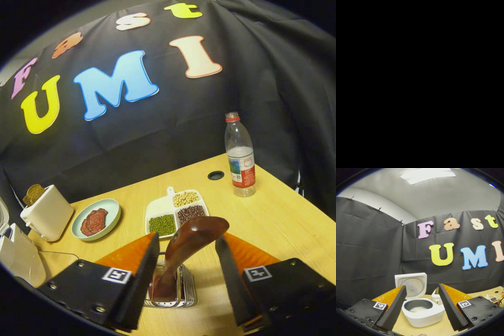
**Question:** Give the depth of the white divided dish near (x=173, y=209) relative to the camera. Answer in a sentence.
**Answer:** From the viewpoint of this photo, the white divided dish near (x=173, y=209) is 0.368 m away.

**Question:** Which has the larger distance to the camera, point (x=105, y=84) or the dark wooden spoon near (x=189, y=238)? Answer in a sentence.
**Answer:** Of point (x=105, y=84) and the dark wooden spoon near (x=189, y=238), the more distant from the viewpoint is point (x=105, y=84).

**Question:** Is point (x=132, y=260) more in the foreground than point (x=171, y=127)?
**Answer:** yep

